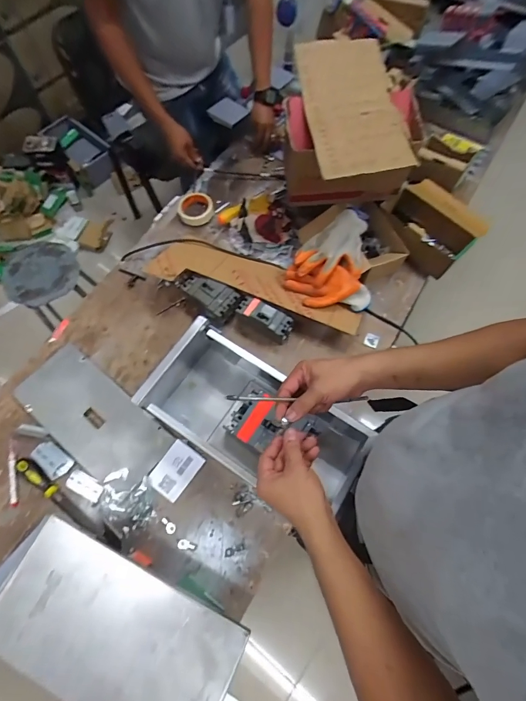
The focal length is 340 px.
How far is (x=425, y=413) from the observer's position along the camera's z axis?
1.231ft

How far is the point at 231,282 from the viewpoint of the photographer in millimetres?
811

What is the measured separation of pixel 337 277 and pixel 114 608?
2.541ft

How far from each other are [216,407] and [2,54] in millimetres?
2054

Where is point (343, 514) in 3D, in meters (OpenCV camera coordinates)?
(0.140, 0.284, 0.581)

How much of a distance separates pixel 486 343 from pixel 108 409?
703 mm

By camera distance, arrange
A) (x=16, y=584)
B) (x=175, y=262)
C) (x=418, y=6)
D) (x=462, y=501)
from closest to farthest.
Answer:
(x=462, y=501) → (x=16, y=584) → (x=175, y=262) → (x=418, y=6)

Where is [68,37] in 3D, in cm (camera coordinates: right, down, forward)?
(-65.5, -105.0, 116.5)

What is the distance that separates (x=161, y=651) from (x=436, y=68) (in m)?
1.60

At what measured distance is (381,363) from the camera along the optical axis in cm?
44.6

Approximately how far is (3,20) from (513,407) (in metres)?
2.31

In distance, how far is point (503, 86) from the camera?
1.07m

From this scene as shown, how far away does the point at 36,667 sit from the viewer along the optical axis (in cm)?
49.1

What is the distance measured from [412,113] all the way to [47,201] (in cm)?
173.5

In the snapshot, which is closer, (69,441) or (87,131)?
(69,441)

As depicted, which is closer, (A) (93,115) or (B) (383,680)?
(B) (383,680)

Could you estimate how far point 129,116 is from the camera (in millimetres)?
1777

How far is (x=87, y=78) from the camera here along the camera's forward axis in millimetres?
1292

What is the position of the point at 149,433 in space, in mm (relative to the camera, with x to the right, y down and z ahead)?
(-242, 179, 713)

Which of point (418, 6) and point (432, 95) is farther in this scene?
point (418, 6)

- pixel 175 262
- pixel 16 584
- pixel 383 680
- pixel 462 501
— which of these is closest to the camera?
pixel 462 501

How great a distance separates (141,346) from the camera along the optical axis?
31.99 inches

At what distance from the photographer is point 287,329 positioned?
0.78 metres
